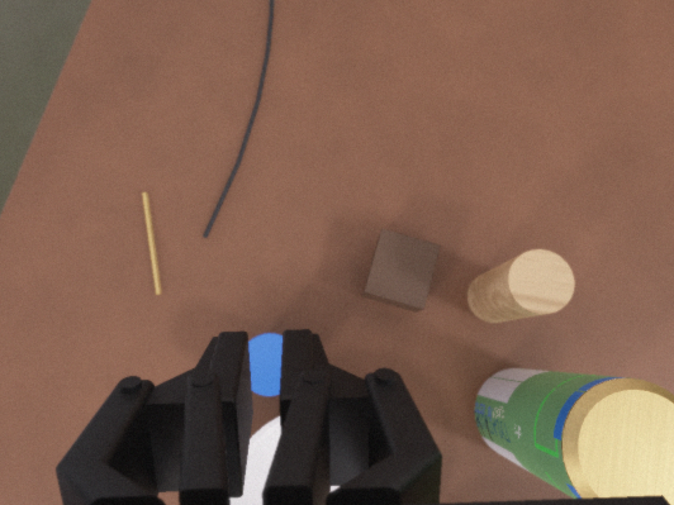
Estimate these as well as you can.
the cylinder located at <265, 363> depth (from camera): 0.292 m
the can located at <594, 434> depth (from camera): 0.206 m
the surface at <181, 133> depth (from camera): 0.366 m
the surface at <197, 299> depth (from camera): 0.346 m
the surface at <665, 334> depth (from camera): 0.347 m
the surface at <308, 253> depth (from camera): 0.352 m
